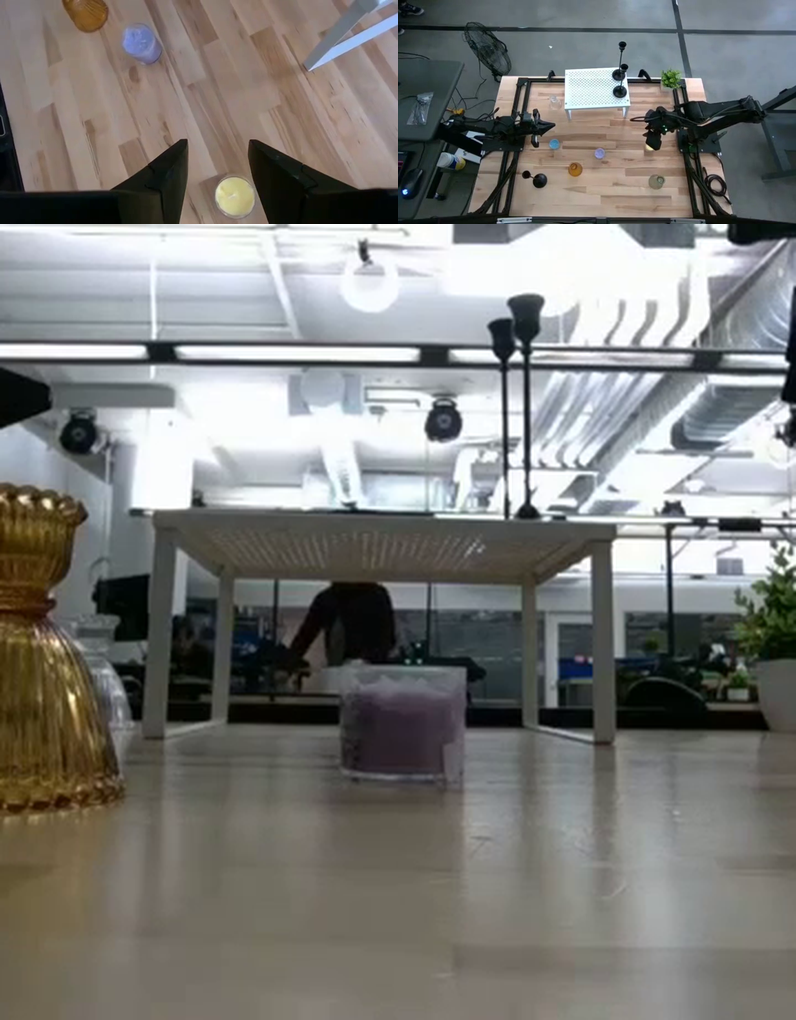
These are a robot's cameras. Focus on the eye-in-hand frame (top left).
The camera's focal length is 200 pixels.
Reaching the yellow holder at <234, 197> means the fingers travel 0.030 metres to the right, 0.135 metres down and 0.106 metres forward.
